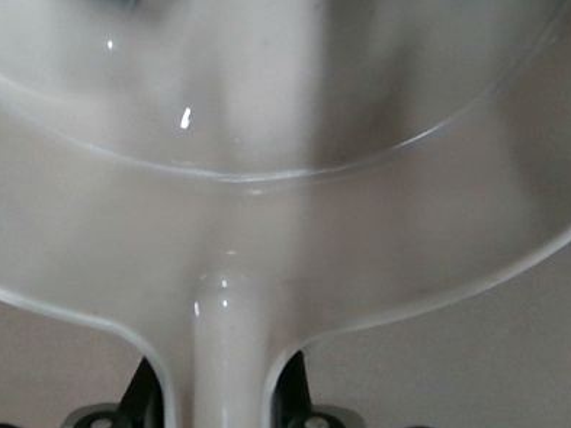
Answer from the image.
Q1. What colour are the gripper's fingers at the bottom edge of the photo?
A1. black

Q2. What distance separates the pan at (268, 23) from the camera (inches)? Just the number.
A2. 6.8

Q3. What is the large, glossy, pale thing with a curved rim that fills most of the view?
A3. It looks like a shallow pan or a similar dish with a handle.

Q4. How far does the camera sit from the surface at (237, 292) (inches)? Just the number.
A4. 6.2

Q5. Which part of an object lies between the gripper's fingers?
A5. its handle

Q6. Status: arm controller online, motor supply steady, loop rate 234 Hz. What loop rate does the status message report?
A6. 234 Hz

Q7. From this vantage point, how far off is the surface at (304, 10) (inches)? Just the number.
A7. 6.8

